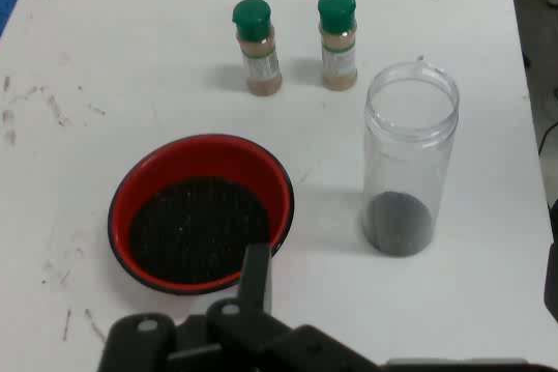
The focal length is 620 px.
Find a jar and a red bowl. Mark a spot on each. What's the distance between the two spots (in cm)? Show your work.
Jar: at (252, 11), depth ≈ 58.6 cm
Red bowl: at (234, 159), depth ≈ 56.6 cm
Difference across the image ≈ 13.9 cm
Depth difference = 58.6 − 56.6 = 2.0 cm
Straight-line distance = √(difference across the image² + depth difference²) = √(13.9² + 2.0²) = 14.0 cm
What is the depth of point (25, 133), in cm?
65.5
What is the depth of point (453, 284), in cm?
53.0
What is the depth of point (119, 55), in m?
0.709
